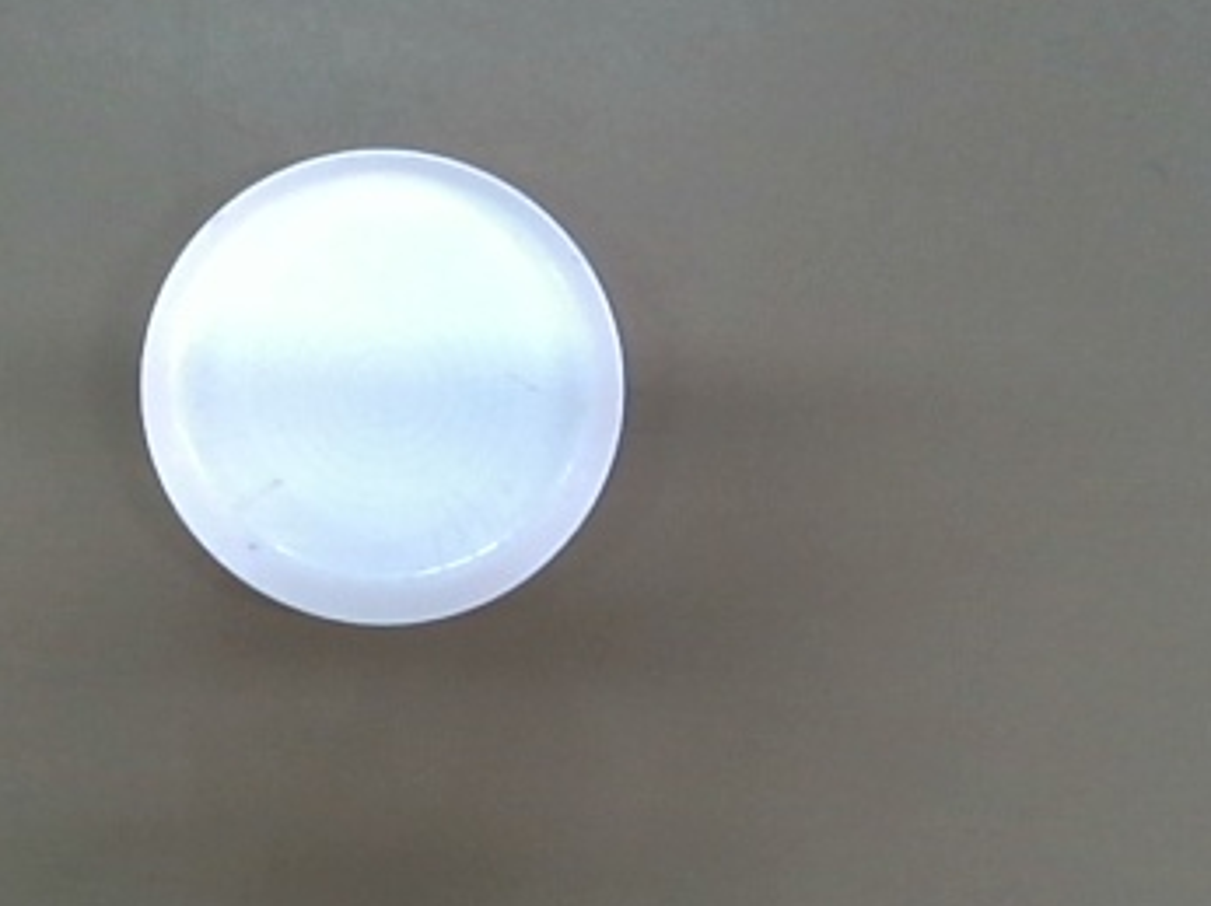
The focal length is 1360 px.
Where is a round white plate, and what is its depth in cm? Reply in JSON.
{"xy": [383, 386], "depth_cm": 52.6}
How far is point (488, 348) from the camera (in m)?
0.523
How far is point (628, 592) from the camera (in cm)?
55.6
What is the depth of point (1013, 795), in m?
0.583
